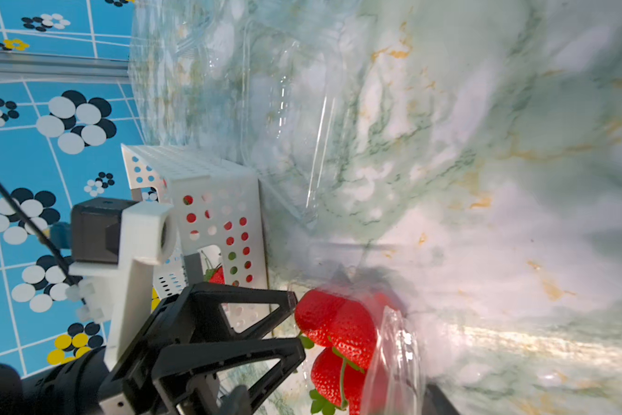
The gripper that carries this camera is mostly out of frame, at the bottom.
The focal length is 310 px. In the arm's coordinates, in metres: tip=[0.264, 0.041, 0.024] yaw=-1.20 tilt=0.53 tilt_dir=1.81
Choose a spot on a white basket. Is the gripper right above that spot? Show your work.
White basket: pixel (212, 191)
Going straight down, the gripper lands at: (413, 263)
Gap right in the picture ≈ -0.173 m
Gap up in the picture ≈ 0.008 m
Picture right, in the arm's axes = (cos(yaw), sin(yaw)) = (cos(-1.20), sin(-1.20)) = (0.362, -0.932)
Picture up, in the arm's axes = (-sin(yaw), cos(yaw)) = (0.932, 0.362)
Move = gap right × picture right + gap up × picture up = -0.173 × (0.362, -0.932) + 0.008 × (0.932, 0.362) = (-0.055, 0.164) m
Target = tip + move = (0.264, 0.041) + (-0.055, 0.164) = (0.209, 0.205) m
Distance to move = √((-0.055)² + 0.164²) = 0.173 m
Lined up (within 0.02 m)? 0.173 ≥ 0.02, so no
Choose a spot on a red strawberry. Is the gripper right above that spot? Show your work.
Red strawberry: pixel (320, 305)
Going straight down, the gripper lands at: (413, 263)
Gap right in the picture ≈ -0.060 m
Gap up in the picture ≈ -0.049 m
Picture right, in the arm's axes = (cos(yaw), sin(yaw)) = (cos(-1.20), sin(-1.20)) = (0.362, -0.932)
Picture up, in the arm's axes = (-sin(yaw), cos(yaw)) = (0.932, 0.362)
Move = gap right × picture right + gap up × picture up = -0.060 × (0.362, -0.932) + (-0.049) × (0.932, 0.362) = (-0.067, 0.038) m
Target = tip + move = (0.264, 0.041) + (-0.067, 0.038) = (0.197, 0.079) m
Distance to move = √((-0.067)² + 0.038²) = 0.077 m
Lined up (within 0.02 m)? 0.077 ≥ 0.02, so no
